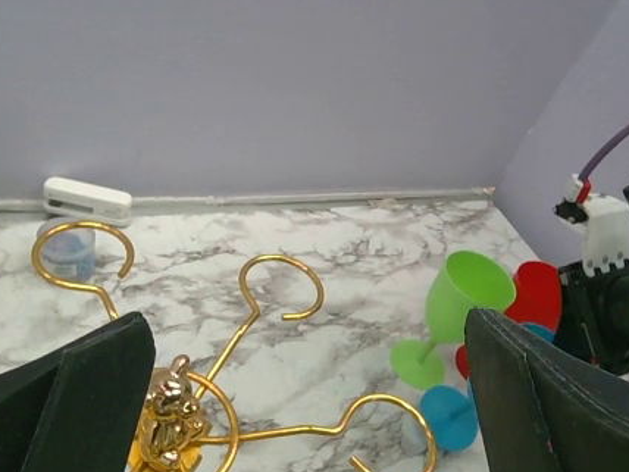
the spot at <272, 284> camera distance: 29.3 inches
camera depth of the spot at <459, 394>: 24.2 inches
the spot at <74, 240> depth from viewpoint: 25.1 inches
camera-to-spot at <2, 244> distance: 26.1 inches
